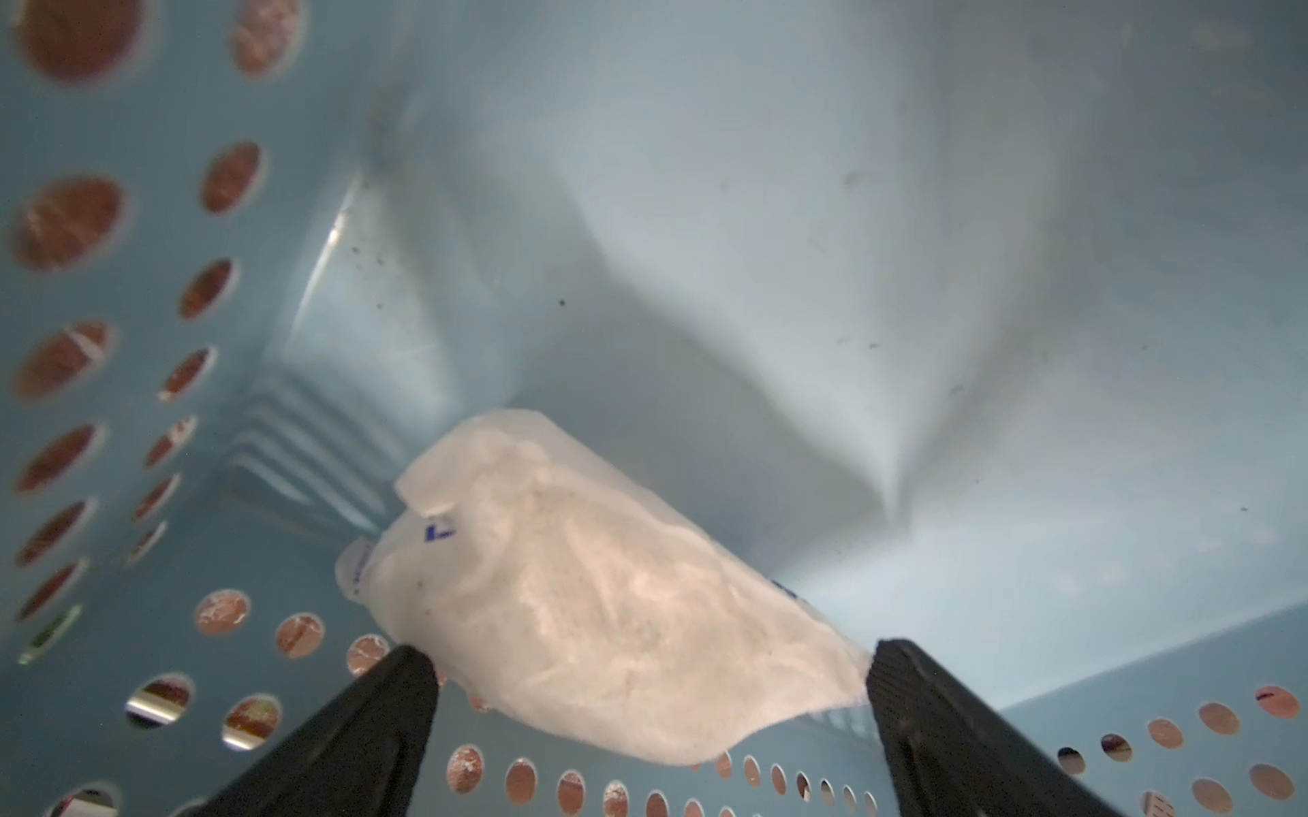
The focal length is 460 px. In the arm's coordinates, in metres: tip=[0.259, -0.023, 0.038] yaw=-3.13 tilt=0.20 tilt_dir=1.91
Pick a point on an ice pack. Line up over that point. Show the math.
Ice pack: at (601, 623)
Spot straight below the gripper: (652, 665)
Offset right in the image ≈ -0.010 m
Offset up in the image ≈ 0.012 m
Image right, in the arm's axes = (cos(yaw), sin(yaw)) = (cos(-3.13), sin(-3.13)) = (-1.000, -0.012)
Image up, in the arm's axes = (-sin(yaw), cos(yaw)) = (0.012, -1.000)
Move = offset right × image right + offset up × image up = -0.010 × (-1.000, -0.012) + 0.012 × (0.012, -1.000) = (0.010, -0.012) m
New position = tip + move = (0.259, -0.023) + (0.010, -0.012) = (0.269, -0.035) m
Length of the move = √(0.010² + (-0.012)²) = 0.016 m
Already lined up (within 0.02 m)? 0.016 < 0.02, so yes
